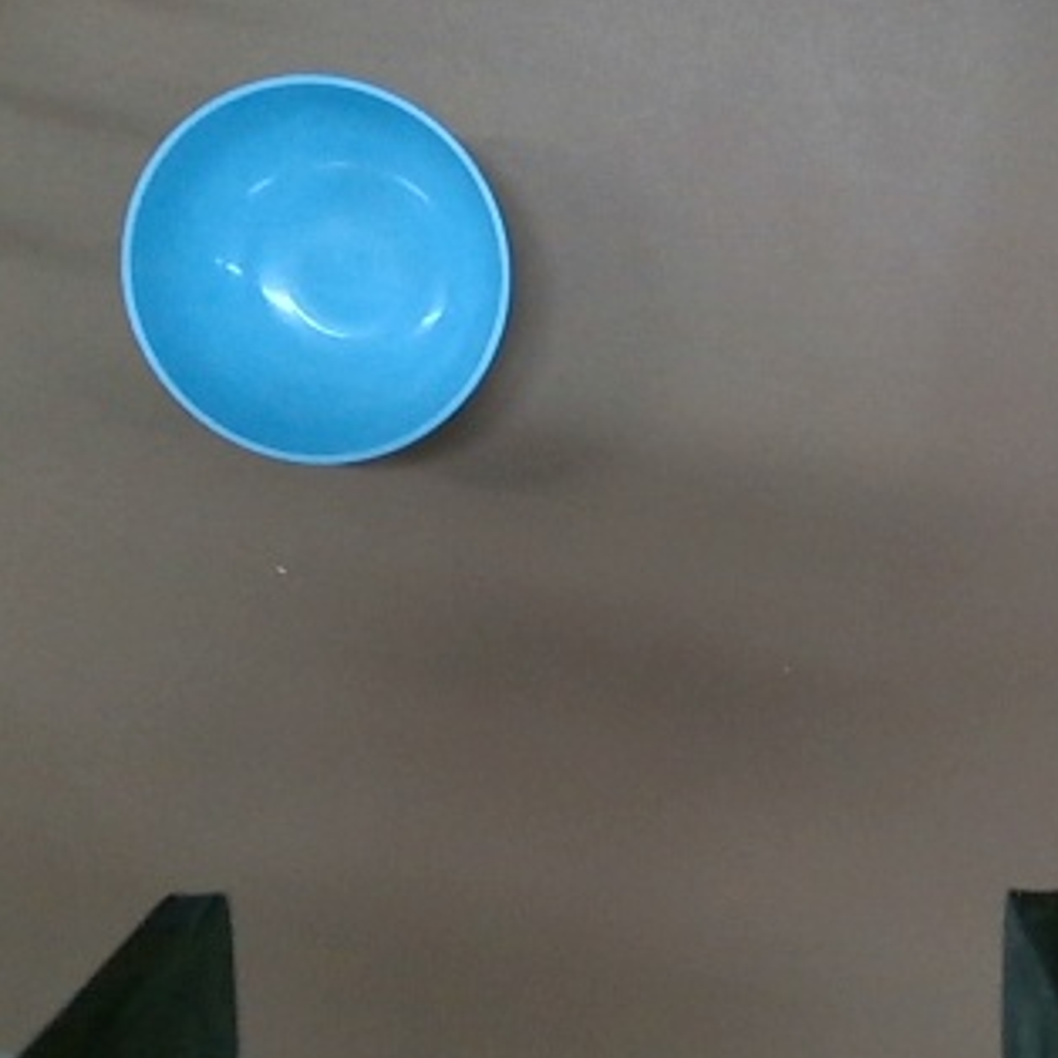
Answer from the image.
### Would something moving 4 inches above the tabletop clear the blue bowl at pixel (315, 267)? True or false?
true

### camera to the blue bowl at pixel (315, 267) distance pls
19.5 inches

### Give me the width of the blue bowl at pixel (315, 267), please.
5.4 inches

